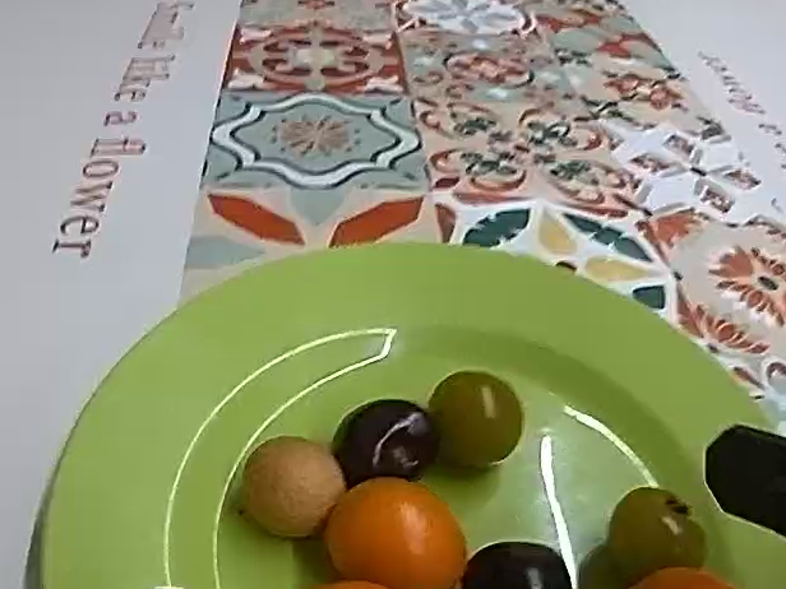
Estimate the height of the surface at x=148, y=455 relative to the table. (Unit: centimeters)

Approximately 1.8 centimetres

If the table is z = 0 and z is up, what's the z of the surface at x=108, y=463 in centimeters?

Approximately 2.0 centimetres

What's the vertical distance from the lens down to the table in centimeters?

Approximately 19.0 centimetres

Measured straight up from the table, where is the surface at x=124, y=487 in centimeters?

Approximately 1.9 centimetres

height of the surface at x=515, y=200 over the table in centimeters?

Approximately 0.0 centimetres

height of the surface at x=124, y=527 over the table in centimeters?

Approximately 1.8 centimetres

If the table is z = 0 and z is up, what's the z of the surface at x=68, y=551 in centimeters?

Approximately 2.2 centimetres

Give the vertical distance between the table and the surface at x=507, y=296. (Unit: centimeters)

Approximately 1.8 centimetres

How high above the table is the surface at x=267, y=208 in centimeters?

Approximately 0.0 centimetres

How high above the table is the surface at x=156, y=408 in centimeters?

Approximately 1.9 centimetres

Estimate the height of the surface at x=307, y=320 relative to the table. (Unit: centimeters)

Approximately 1.7 centimetres

